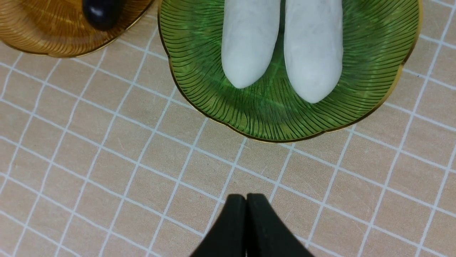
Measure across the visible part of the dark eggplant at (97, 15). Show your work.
True size ≈ 3.6 cm
Edges: (84, 15), (120, 15)
Size in the image = 120 − 84 = 36 px
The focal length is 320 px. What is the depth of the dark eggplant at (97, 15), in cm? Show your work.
Distance = focal length × true size / size in the image = 320 × 3.6 / 36 = 32.0 cm
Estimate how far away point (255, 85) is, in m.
0.356
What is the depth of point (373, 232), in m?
0.092
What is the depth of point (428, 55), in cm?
33.9
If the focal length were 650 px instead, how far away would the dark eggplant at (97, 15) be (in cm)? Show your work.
Distance = focal length × true size / size in the image = 650 × 3.6 / 36 = 65.0 cm
